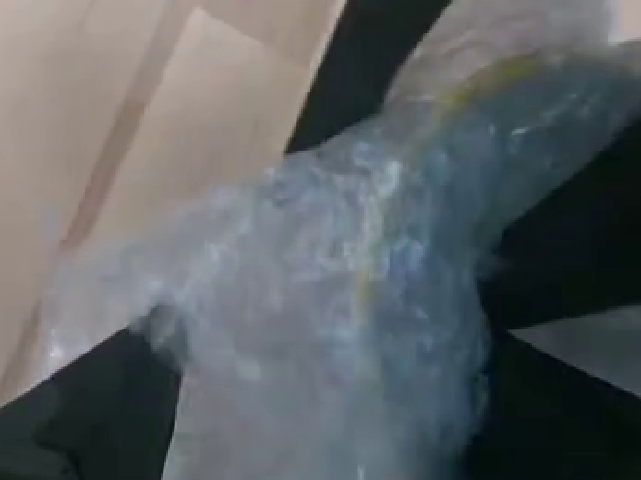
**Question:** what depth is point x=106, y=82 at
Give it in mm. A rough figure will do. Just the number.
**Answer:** 168

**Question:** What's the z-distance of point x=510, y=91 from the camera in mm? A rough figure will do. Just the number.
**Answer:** 102

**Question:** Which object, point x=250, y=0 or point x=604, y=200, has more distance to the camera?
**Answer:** point x=250, y=0

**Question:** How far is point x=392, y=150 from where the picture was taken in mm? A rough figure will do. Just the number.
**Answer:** 90

